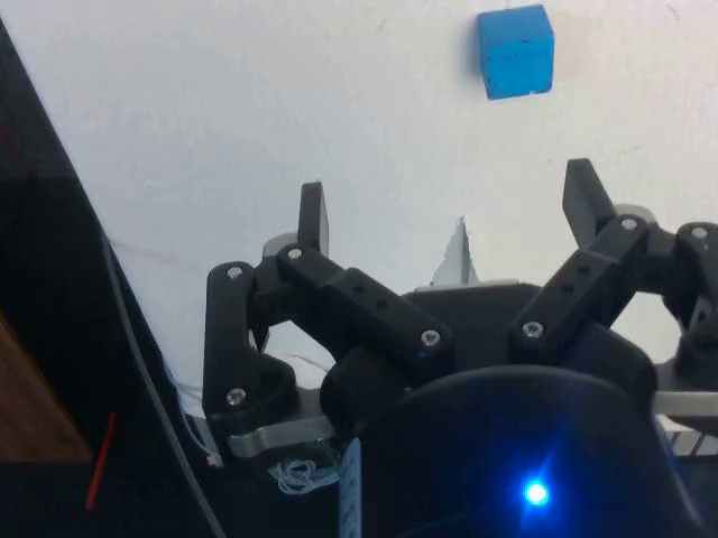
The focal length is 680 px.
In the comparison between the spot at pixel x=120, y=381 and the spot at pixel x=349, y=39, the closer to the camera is the spot at pixel x=349, y=39.
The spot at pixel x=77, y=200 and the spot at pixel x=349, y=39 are 45.1 inches apart.
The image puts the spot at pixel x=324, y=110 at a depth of 24.0 inches.
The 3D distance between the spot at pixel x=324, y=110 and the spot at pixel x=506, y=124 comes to 6.4 inches.
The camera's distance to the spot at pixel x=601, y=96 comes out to 23.4 inches.
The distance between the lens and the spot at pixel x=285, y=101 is 23.8 inches.
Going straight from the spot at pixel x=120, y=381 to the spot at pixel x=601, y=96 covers 39.7 inches.
